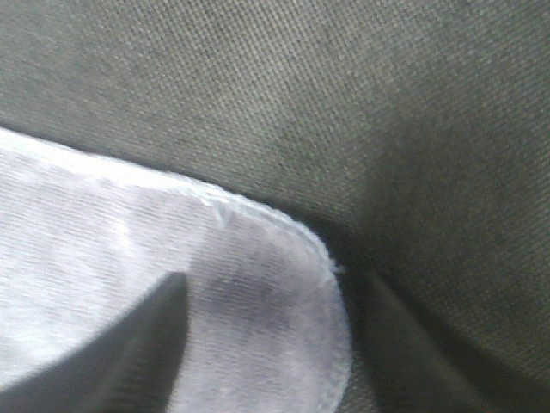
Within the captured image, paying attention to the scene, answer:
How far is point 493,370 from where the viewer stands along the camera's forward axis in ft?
0.238

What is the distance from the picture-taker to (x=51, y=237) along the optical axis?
0.447 ft

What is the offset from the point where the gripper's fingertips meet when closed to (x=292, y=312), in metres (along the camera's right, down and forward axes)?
(0.005, 0.007, 0.014)

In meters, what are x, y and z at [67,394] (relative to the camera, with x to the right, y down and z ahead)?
(-0.030, 0.030, 0.063)

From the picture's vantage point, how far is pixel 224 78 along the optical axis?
134 millimetres

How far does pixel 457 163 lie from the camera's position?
0.439 feet

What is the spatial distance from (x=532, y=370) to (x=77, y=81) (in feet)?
0.550

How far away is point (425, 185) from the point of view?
0.134 metres

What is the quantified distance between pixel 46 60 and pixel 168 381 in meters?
0.103

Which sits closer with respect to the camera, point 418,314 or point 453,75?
point 418,314

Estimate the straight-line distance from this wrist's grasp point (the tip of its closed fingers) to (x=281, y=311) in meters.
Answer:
0.016

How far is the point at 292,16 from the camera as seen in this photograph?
13.3 centimetres

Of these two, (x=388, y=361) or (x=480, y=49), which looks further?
(x=480, y=49)

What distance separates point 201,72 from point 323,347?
0.307ft

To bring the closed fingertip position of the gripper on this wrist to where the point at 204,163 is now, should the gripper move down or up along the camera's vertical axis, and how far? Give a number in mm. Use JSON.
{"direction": "up", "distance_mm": 40}

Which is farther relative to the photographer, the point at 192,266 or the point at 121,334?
the point at 192,266

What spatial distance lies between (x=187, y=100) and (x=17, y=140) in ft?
0.186

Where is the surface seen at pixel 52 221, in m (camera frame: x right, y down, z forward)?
(-0.070, 0.010, 0.136)

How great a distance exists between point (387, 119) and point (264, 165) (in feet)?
0.134

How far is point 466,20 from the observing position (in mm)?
133

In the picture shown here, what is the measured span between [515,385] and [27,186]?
0.456 feet

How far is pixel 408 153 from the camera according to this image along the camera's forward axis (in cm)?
13.4

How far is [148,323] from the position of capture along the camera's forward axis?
8.7 centimetres

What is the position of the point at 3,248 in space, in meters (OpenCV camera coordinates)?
(-0.086, 0.018, 0.139)

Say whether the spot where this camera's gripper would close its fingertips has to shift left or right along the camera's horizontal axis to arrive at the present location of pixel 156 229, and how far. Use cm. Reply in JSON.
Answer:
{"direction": "left", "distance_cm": 3.7}
